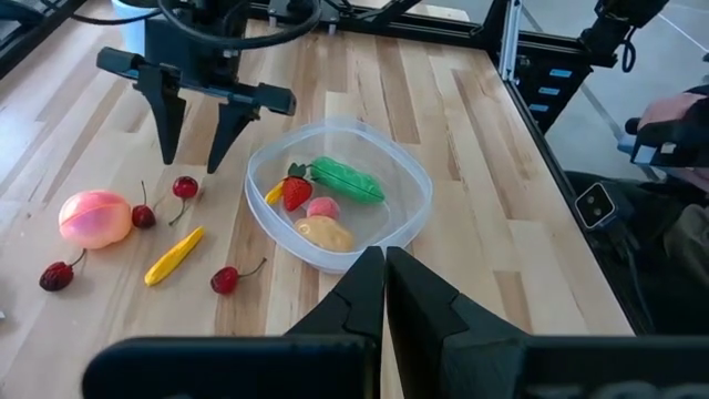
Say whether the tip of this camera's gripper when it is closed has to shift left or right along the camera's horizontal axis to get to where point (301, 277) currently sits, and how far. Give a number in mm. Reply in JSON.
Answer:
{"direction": "left", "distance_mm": 63}

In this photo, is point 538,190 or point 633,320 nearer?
point 633,320

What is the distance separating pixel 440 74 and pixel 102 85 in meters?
0.512

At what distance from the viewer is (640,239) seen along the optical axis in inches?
15.41

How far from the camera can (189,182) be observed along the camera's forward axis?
37.1cm

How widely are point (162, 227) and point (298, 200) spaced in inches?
5.39

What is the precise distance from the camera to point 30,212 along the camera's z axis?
0.342 meters

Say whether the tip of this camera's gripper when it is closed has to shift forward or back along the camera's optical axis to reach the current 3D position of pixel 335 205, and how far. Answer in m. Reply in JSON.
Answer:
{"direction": "forward", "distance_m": 0.268}

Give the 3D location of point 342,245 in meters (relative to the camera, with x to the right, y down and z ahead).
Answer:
(-0.014, 0.041, 0.346)

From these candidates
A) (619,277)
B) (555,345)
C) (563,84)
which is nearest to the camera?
(555,345)

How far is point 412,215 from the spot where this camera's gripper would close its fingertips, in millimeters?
302

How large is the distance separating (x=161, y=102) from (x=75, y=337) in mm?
212

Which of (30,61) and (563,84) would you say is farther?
(563,84)

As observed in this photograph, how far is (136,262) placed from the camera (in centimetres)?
32.7

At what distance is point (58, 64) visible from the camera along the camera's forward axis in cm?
48.5

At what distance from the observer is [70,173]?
0.377 meters

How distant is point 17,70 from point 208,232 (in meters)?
0.374

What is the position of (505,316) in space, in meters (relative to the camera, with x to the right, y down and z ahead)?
(0.145, 0.110, 0.348)

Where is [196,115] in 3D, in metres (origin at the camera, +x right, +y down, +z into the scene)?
(-0.209, -0.114, 0.464)

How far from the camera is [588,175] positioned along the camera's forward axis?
1.670 feet

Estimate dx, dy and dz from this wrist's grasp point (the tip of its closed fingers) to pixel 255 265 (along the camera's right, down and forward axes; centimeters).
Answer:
(-10.8, 4.1, 23.4)

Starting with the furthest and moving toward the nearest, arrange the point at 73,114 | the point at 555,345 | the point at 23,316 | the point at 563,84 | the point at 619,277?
the point at 563,84 > the point at 73,114 > the point at 619,277 > the point at 23,316 > the point at 555,345

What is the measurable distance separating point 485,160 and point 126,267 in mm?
439

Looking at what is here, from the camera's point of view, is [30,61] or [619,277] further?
[30,61]

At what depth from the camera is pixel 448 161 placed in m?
0.481

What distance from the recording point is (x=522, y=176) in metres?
0.484

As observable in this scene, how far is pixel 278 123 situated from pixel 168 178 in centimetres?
15.5
